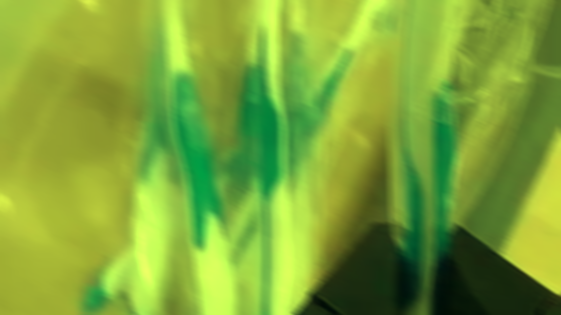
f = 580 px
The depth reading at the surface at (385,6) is 24 centimeters.
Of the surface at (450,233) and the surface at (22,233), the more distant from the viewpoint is the surface at (22,233).
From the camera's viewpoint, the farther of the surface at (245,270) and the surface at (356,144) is the surface at (356,144).
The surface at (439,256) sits 9 centimeters from the camera.
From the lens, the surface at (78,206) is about 22 centimeters away.
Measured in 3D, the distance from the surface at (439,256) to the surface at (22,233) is 17 centimeters.
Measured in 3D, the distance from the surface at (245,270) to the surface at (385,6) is 12 centimeters.
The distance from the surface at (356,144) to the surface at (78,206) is 11 centimeters.
